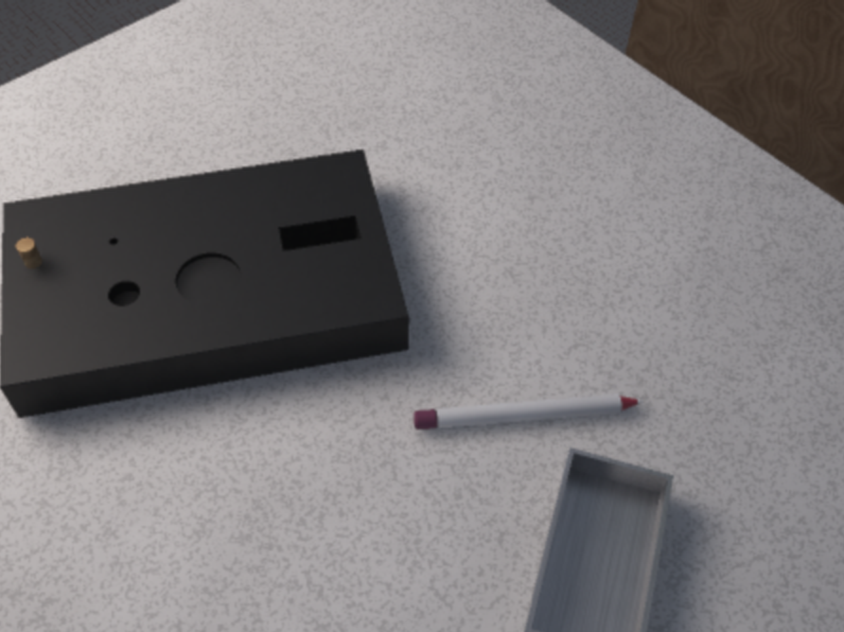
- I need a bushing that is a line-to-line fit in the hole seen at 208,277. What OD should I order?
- 28 millimeters
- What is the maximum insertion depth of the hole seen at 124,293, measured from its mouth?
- 7 millimeters
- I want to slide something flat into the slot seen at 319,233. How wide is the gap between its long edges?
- 14 millimeters
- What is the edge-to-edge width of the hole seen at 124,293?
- 14 millimeters
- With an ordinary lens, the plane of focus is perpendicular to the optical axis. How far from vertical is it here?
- 54°
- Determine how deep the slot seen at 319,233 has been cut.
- 15 millimeters
